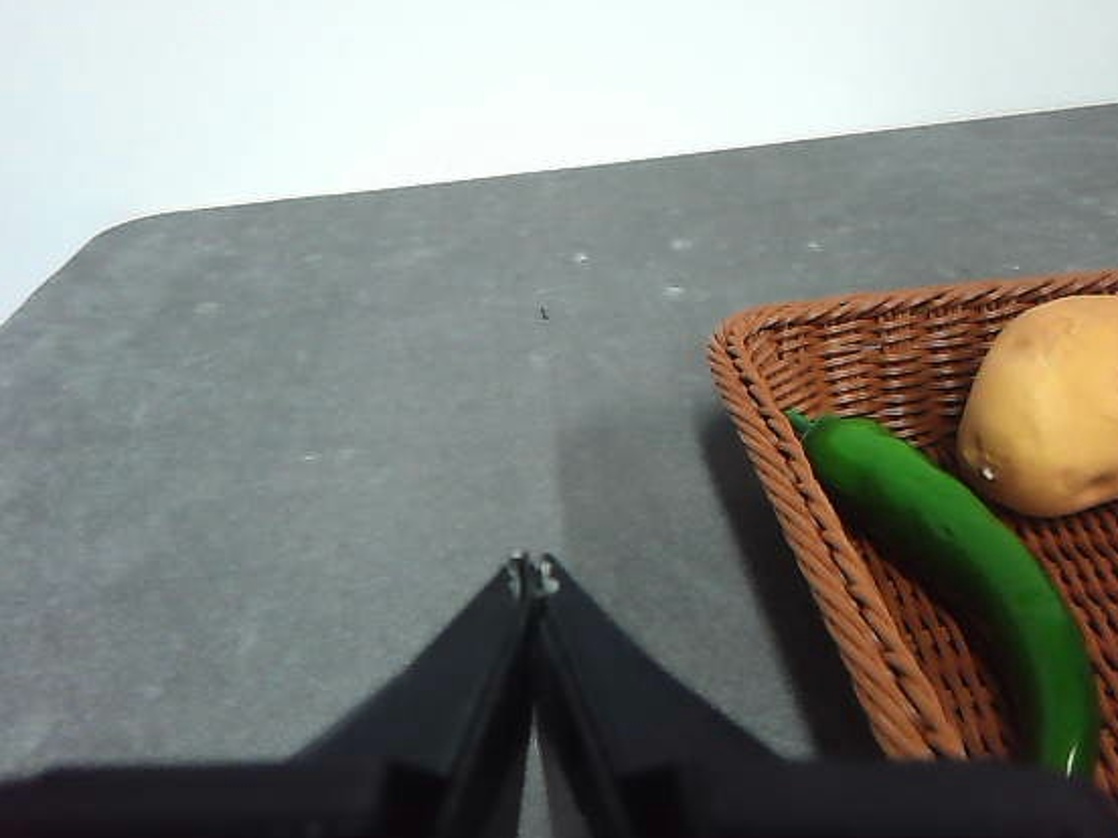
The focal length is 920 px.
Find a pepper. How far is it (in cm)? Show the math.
Location: (963, 551)
Edge pixels: (852, 417), (1098, 754)
Size in the image = sqrt((1098 - 852)**2 + (754 - 417)**2) = 417 px
Physical size ~ 12.6 cm
Distance from the camera = focal length * physical size / size in the image = 920 * 12.6 / 417 = 27.8 cm
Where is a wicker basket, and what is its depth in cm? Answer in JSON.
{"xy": [780, 422], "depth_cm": 29.2}
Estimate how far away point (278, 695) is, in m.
0.292
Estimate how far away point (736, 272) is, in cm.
54.3
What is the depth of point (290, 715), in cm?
28.5
